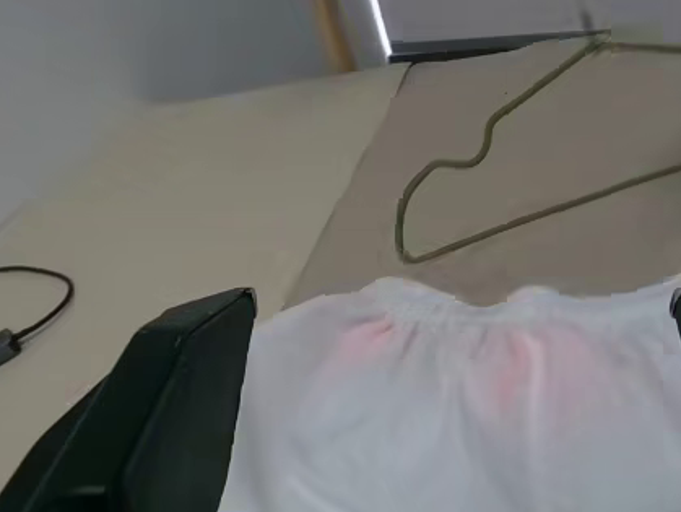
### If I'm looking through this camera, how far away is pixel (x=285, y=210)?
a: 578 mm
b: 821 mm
a

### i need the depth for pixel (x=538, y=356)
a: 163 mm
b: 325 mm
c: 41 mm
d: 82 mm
b

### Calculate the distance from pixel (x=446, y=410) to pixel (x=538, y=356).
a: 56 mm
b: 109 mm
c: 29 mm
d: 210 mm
a

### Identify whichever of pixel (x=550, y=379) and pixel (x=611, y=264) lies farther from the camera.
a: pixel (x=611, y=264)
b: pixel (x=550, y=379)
a

